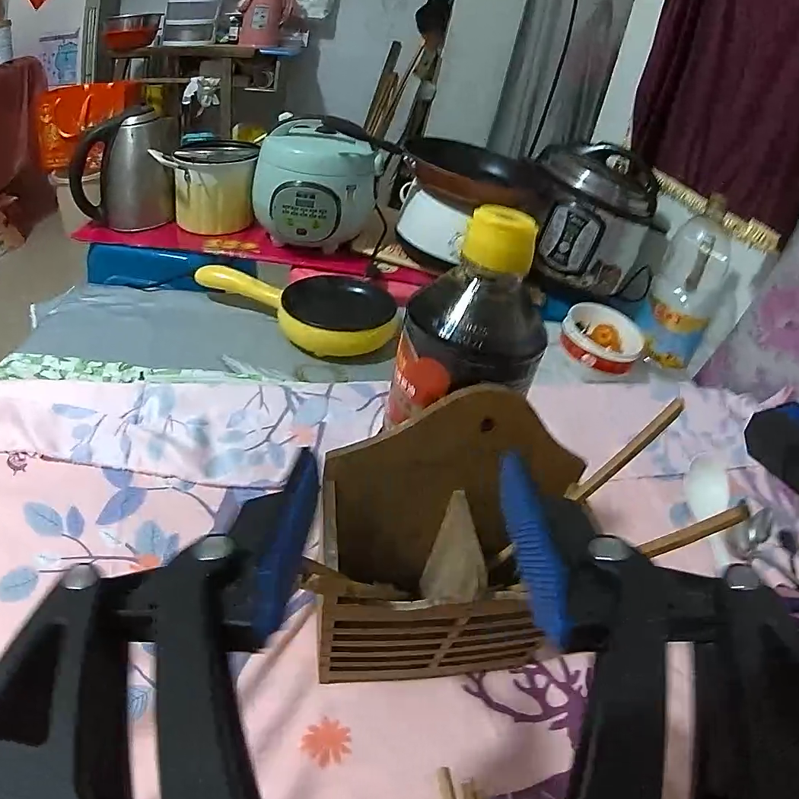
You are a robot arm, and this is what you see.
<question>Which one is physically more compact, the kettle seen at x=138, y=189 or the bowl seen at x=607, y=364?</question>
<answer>The bowl.</answer>
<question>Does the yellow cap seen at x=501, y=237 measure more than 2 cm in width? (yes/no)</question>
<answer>Yes.</answer>
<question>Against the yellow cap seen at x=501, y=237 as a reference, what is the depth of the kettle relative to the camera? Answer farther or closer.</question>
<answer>Farther.</answer>
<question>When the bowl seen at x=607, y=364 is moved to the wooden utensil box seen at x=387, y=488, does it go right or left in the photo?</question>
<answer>Left.</answer>
